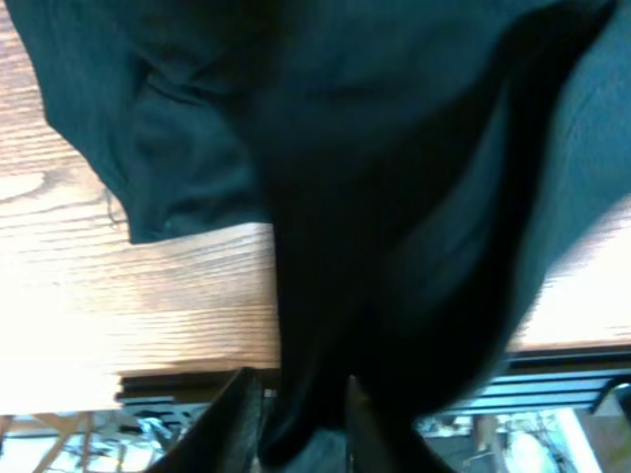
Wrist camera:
How far is the cloth at pixel (431, 130) from the tool's pointing line, up or down, in the wrist camera image?
A) 0.033 metres up B) 0.033 metres down
A) 0.033 metres up
Would the gripper have to move left or right to meet the cloth at pixel (431, 130)?
A) right B) left
A) right
Question for the scene: gripper goes 0.25 metres ahead in its facing direction — is the cloth at pixel (431, 130) still beyond it?
A) No B) Yes
A) No
